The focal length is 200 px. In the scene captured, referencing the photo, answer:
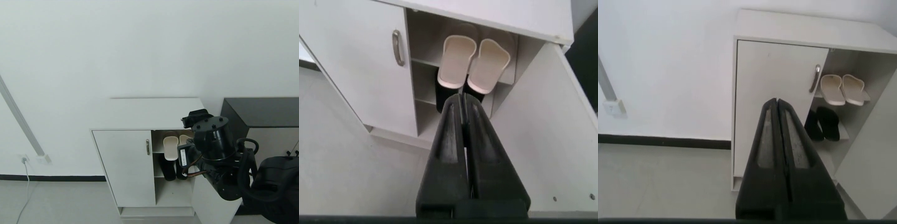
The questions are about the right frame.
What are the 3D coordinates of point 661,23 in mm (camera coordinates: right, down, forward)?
(-288, -298, 709)

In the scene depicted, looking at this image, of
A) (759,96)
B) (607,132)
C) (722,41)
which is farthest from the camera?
(607,132)

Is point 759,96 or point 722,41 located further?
point 722,41

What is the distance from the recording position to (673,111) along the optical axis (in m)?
0.945

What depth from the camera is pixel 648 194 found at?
2.934ft

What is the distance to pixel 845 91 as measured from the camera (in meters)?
0.648

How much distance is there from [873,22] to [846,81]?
22.8 centimetres

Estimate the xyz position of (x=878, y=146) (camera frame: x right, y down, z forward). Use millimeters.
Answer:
(422, 111, 628)

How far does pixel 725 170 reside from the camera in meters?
1.001

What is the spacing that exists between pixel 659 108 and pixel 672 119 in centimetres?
7.6

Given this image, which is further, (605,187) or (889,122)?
(605,187)

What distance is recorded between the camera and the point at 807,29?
0.541m

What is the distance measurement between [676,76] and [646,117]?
0.283m

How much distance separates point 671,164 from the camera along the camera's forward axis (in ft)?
3.306

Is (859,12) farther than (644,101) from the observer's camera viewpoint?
No

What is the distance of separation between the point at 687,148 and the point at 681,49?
0.528 m

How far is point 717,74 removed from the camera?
821mm

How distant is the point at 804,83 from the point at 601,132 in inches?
39.99

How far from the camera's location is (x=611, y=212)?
0.836m

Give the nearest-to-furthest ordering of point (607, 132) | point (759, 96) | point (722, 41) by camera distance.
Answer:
1. point (759, 96)
2. point (722, 41)
3. point (607, 132)

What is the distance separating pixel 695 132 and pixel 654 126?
0.622ft

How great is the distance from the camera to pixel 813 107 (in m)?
0.907

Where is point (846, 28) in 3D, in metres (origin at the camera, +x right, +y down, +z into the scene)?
(0.298, -0.253, 0.598)
